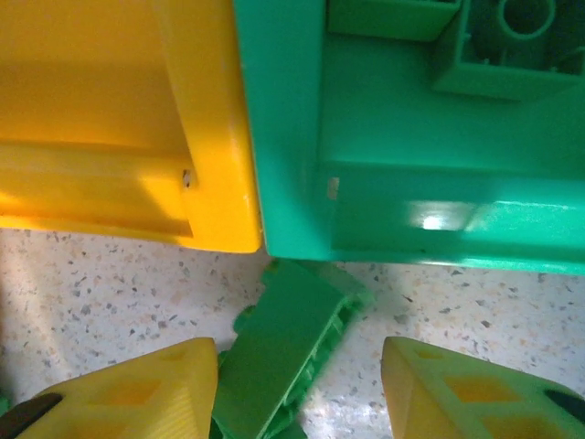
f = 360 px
Prompt: What distance separates the green bin at x=411, y=202 from the camera?
Response: 7.1 cm.

Prompt: Now determine: pixel x=433, y=143 or pixel x=178, y=189, which is farther from the camera?
Response: Pixel x=433, y=143.

Prompt: Estimate the camera's range to the green brick at x=283, y=335.
Response: 9.8 cm.

Prompt: Check whether pixel x=220, y=148 lies at a greater depth than pixel x=182, y=322. Return a boolean.
Response: False

Prompt: How much distance lies between the green bin at x=411, y=202 and the green brick at x=283, y=335, point to point?
Response: 5.1 cm.

Prompt: Can you measure pixel x=563, y=276 to pixel x=220, y=148?
Response: 11.7 cm.

Prompt: Tell me how far into the scene pixel x=66, y=327 sits, measured from the camera.
Response: 13.0 cm.

Prompt: Tell me how far it is between pixel x=433, y=143 and pixel x=182, y=322.
Response: 10.3 cm.

